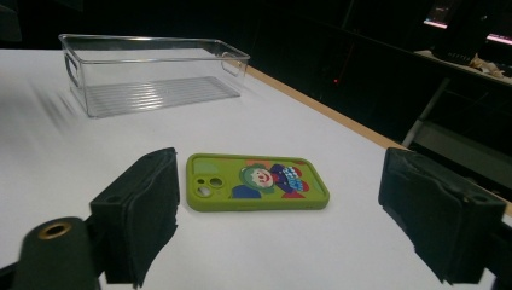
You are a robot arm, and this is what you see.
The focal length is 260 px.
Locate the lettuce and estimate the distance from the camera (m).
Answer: not in this picture
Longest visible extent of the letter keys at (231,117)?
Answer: no letter keys in this image
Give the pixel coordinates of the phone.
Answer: (256,181)
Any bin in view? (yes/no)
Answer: yes
